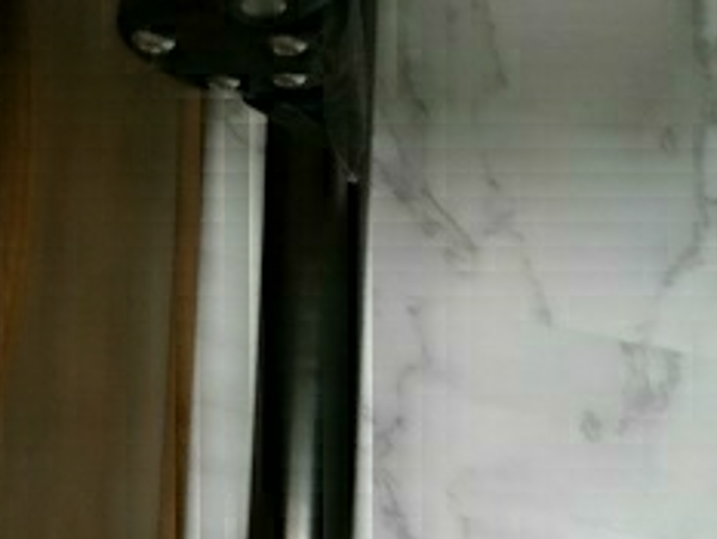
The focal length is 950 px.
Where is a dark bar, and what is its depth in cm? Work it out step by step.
Position in the image: (315, 210)
Edge pixels: (257, 432), (355, 435)
Span in pixels = √((355 - 257)² + (435 - 432)²) = 98 px
True span ≈ 1.9 cm
Depth = focal length × true span / span in pixels = 950 × 1.9 / 98 = 18.4 cm
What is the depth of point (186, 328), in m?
0.259
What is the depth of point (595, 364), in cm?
25.6
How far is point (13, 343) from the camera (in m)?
0.171
